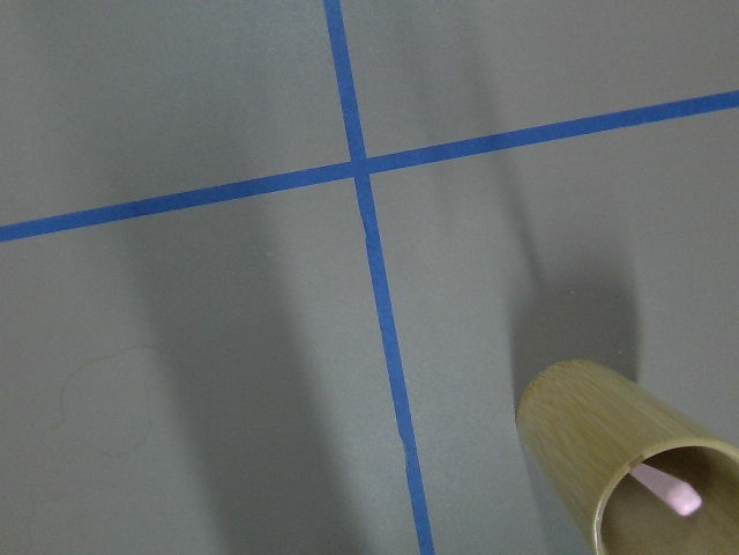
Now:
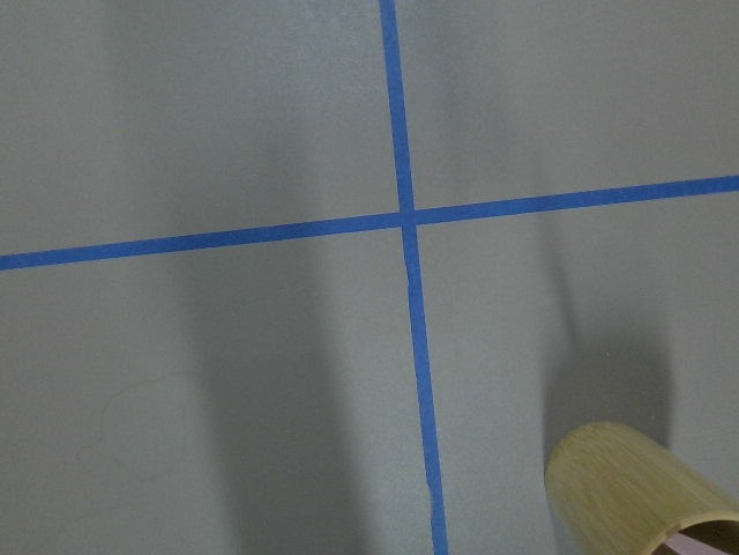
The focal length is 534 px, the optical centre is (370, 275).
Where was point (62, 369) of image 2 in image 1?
[15, 351]
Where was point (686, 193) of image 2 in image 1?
[644, 121]
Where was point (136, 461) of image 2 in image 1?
[103, 439]
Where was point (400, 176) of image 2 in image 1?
[348, 123]
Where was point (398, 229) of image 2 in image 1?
[351, 179]
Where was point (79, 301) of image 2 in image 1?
[23, 279]
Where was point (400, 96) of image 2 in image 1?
[341, 37]
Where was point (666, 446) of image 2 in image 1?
[634, 379]
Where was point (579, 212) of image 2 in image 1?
[535, 148]
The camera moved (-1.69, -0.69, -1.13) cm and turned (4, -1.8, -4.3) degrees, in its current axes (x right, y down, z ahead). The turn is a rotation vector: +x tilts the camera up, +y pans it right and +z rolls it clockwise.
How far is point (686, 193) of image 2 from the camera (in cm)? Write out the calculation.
Match in image 1: (644, 121)
Lens distortion: small
With the camera's turn undone = (644, 121) rotated by (-4, 1.8, 4.3) degrees = (670, 180)
Parallax in x = 670 - 686 = -16 px
Pixels from centre = 670 - 370 = 300 px
Depth = (focal length * move right - pixels from centre * move ahead) / parallax = (534 * (-1.69) - 300 * (-1.13)) / (-16) = (-902.46 - (-339)) / (-16) = -563.46 / (-16) = 35.2 cm
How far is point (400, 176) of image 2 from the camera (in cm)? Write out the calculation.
Match in image 1: (348, 123)
Lens distortion: small
With the camera's turn undone = (348, 123) rotated by (-4, 1.8, 4.3) degrees = (375, 162)
Parallax in x = 375 - 400 = -25 px
Pixels from centre = 375 - 370 = 5 px
Depth = (focal length * move right - pixels from centre * move ahead) / parallax = (534 * (-1.69) - 5 * (-1.13)) / (-25) = (-902.46 - (-5.65)) / (-25) = -896.81 / (-25) = 35.9 cm
